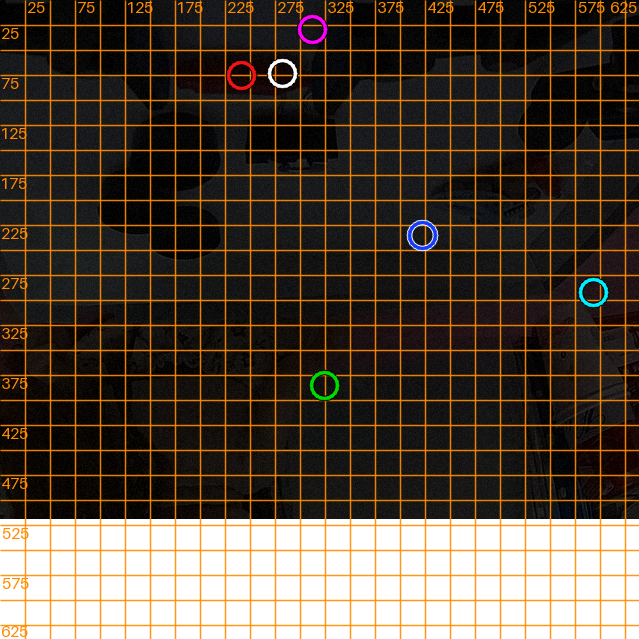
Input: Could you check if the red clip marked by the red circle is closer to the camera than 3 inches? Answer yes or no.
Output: No.
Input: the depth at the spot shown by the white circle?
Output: Around 6.6 inches.
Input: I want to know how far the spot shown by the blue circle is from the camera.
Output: Around 11.2 inches.
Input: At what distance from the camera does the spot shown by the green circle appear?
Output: Around 16.6 inches.
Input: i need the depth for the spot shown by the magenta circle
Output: Around 6.4 inches.
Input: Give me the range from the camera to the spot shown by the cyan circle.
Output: Around 17.5 inches.
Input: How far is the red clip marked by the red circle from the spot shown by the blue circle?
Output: Around 6.0 inches.
